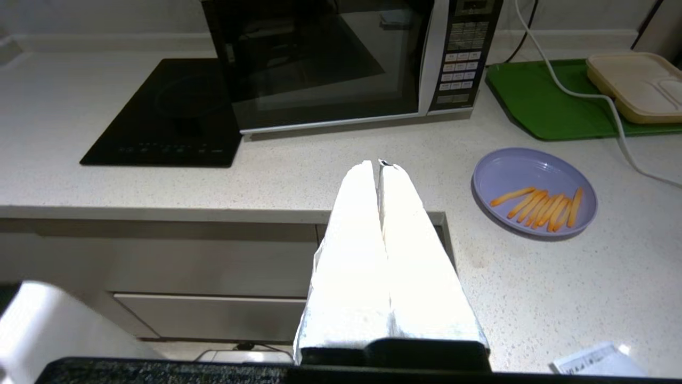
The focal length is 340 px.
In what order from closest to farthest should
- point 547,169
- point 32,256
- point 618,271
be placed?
point 618,271
point 547,169
point 32,256

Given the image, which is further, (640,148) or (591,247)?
(640,148)

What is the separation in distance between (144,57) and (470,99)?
0.879 meters

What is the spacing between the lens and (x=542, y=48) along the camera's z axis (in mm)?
947

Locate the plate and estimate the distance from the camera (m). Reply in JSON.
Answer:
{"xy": [533, 191], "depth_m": 0.599}

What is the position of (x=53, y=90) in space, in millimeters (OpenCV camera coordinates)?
(-737, -257, 864)

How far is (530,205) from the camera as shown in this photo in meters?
0.576

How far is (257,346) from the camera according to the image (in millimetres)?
1165

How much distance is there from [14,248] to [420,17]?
3.154 feet

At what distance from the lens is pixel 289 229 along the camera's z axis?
66.4 centimetres

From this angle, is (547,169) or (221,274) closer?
(547,169)

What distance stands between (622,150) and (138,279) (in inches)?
44.05

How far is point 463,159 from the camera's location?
0.666 m

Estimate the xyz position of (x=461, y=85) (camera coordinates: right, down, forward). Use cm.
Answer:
(23.2, -20.7, 66.8)

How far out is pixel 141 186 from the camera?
0.635 meters

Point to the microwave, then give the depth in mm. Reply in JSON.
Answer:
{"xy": [341, 59], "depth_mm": 599}

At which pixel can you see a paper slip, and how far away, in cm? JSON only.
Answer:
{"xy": [591, 365], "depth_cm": 41.0}

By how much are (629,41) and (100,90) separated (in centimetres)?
142.3

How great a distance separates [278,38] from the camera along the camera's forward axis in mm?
558

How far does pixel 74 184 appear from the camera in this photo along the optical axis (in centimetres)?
64.4
